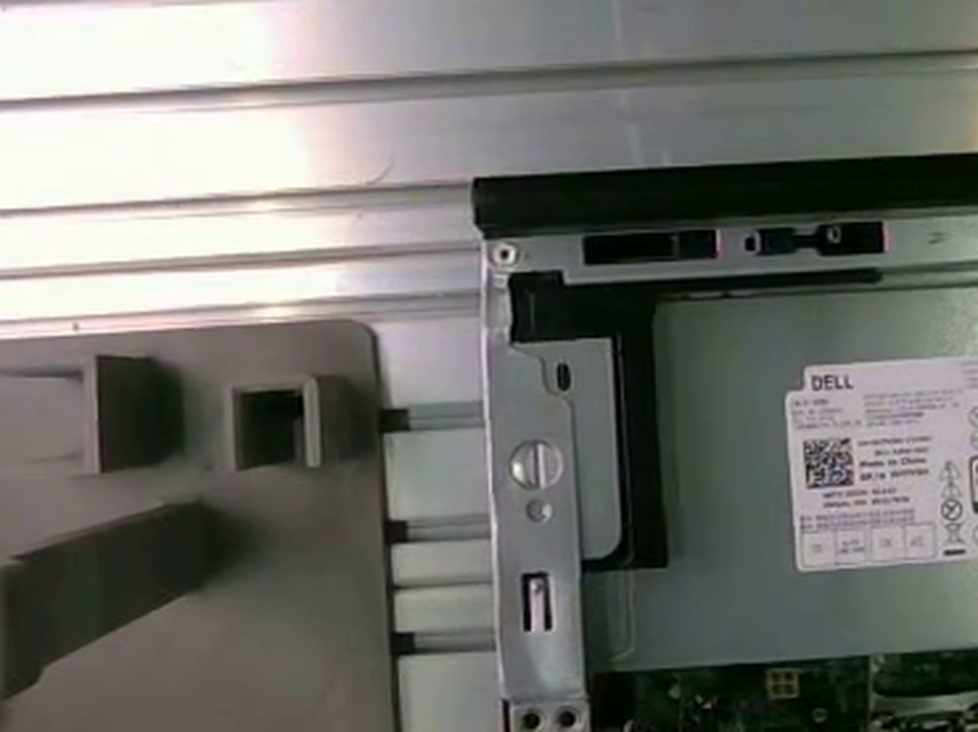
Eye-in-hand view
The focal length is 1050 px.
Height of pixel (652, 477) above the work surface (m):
0.170
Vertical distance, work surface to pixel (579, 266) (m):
0.170
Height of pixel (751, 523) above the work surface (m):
0.160
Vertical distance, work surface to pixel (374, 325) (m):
0.000
